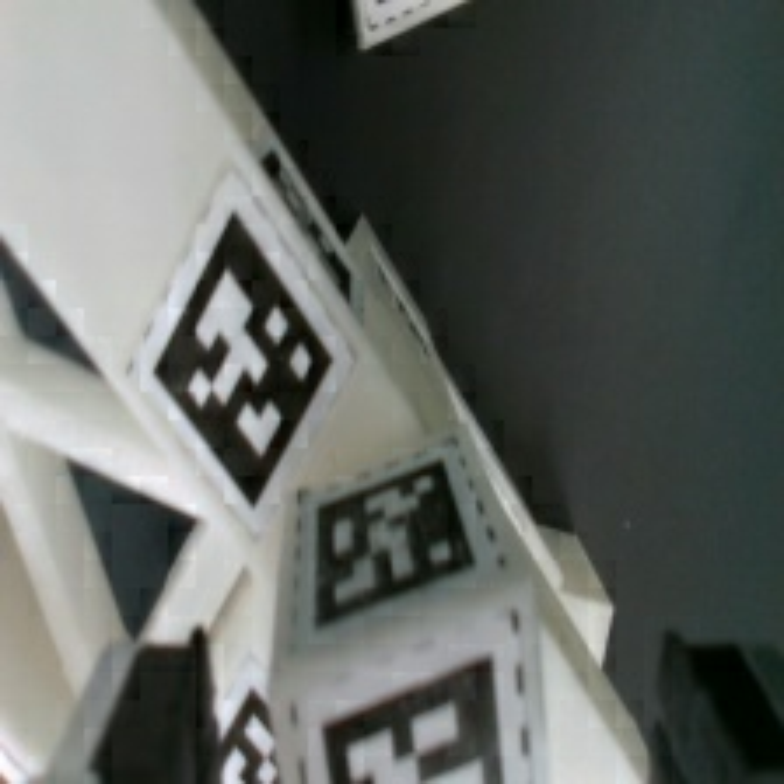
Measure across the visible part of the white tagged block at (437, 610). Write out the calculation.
True size ~ 3.0 cm
Edge pixels: (281, 610), (533, 610)
Apparent size = 533 - 281 = 252 px
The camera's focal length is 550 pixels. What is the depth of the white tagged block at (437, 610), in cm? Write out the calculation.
Distance = focal length * true size / apparent size = 550 * 3.0 / 252 = 6.5 cm
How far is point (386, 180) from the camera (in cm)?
18.4
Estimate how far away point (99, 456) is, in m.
0.10
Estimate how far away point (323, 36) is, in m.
0.17
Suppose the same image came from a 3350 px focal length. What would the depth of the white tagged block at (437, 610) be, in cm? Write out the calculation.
Distance = focal length * true size / apparent size = 3350 * 3.0 / 252 = 39.9 cm
